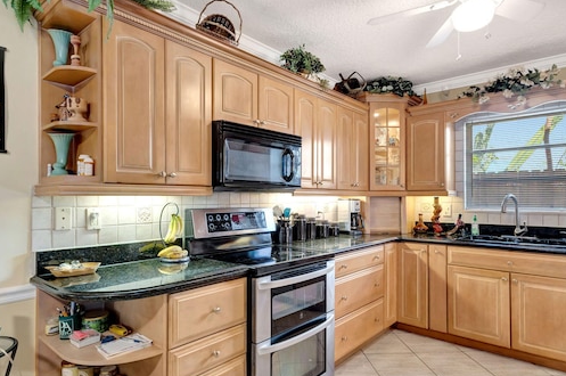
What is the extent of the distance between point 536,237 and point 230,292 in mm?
3047

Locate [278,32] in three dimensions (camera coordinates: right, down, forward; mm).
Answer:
(-38, -1225, 2812)

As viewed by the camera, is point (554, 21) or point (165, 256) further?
point (554, 21)

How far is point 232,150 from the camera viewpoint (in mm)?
2262

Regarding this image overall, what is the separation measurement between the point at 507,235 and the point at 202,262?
3.08 meters

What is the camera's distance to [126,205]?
2.12 metres

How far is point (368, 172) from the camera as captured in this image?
3771 mm

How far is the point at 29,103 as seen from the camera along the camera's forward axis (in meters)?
1.78

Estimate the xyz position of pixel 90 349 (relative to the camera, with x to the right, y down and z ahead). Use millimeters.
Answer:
(-880, 737, 1593)

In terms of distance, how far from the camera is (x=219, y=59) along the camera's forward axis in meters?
2.27

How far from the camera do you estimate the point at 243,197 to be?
2.81 m

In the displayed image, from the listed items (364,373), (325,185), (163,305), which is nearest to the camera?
(163,305)

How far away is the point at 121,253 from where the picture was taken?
6.81 feet

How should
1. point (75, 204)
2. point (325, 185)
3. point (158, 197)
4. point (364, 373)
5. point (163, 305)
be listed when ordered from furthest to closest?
point (325, 185)
point (364, 373)
point (158, 197)
point (75, 204)
point (163, 305)

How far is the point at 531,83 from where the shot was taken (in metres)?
3.18

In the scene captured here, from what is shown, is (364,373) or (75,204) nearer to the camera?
(75,204)

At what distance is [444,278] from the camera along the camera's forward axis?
10.7 feet

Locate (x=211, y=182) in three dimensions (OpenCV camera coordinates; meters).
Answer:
(-0.45, -0.03, 2.20)

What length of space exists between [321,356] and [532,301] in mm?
1800

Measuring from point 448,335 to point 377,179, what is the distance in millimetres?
1639

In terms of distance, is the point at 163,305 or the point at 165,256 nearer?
the point at 163,305

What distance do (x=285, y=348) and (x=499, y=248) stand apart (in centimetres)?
207

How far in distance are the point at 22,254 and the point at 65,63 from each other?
0.98 m
